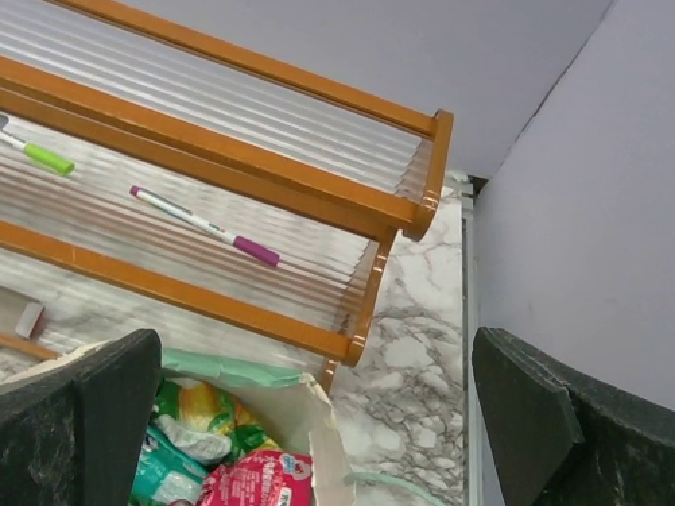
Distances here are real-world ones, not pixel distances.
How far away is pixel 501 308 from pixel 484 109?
0.869 ft

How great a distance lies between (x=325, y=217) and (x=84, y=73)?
0.232m

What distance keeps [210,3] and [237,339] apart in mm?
394

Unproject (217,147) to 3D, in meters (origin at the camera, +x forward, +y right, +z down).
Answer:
(0.331, -0.074, -0.065)

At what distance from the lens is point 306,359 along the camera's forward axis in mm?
580

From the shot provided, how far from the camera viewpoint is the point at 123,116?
1.067ft

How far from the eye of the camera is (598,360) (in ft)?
1.525

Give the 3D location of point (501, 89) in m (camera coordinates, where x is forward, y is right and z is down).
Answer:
(0.682, 0.211, -0.208)

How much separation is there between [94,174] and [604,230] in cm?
57.0

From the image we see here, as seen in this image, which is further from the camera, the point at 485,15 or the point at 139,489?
the point at 485,15

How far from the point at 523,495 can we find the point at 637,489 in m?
0.045

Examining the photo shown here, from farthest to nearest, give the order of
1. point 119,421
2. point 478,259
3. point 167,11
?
point 478,259, point 167,11, point 119,421

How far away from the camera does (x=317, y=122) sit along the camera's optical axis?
1.262 feet

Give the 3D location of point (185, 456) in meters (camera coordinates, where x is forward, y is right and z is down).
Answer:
(0.357, -0.104, 0.139)

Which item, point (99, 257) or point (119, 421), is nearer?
point (119, 421)

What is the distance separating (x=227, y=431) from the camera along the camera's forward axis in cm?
36.4

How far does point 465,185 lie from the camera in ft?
2.649

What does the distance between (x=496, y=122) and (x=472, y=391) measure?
362mm

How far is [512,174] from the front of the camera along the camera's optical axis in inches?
28.92

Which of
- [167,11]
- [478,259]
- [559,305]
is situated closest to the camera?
[559,305]

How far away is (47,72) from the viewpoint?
33.9 centimetres

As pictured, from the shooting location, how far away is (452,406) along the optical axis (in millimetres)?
592

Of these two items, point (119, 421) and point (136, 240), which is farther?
point (136, 240)
